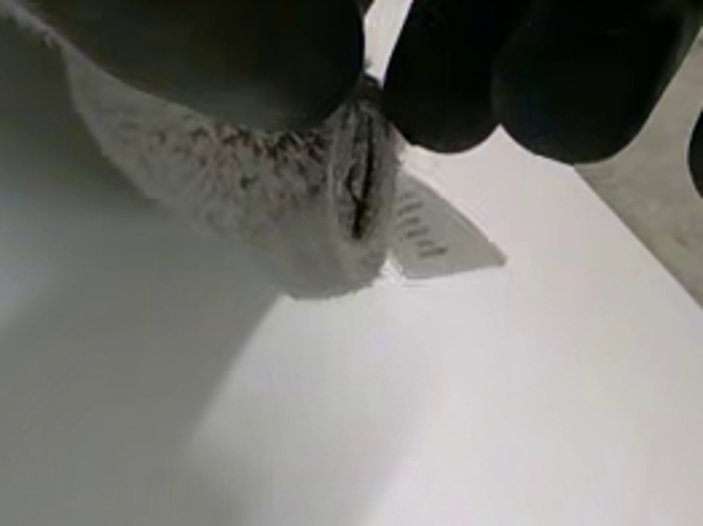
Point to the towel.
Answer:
[215,162]

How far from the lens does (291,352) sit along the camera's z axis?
1.162 feet

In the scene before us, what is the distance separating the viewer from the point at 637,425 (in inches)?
18.96

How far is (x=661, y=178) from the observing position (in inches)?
24.57

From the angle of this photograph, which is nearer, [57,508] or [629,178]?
[57,508]

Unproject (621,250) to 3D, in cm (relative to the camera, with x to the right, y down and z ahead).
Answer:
(15.7, -0.7, 60.6)

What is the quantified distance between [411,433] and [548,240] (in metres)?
0.204

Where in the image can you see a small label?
(438, 232)

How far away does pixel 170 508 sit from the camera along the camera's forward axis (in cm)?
28.5

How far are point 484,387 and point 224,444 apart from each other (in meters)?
0.136

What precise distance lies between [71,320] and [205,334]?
0.045 m

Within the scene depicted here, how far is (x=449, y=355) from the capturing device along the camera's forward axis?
41.2 centimetres

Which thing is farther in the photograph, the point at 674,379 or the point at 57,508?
the point at 674,379

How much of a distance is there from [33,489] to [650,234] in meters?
0.460

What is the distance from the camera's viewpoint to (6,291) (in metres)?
0.298

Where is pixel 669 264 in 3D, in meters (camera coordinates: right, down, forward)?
(0.196, 0.001, 0.640)

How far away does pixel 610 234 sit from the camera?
607 mm

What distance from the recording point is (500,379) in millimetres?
426
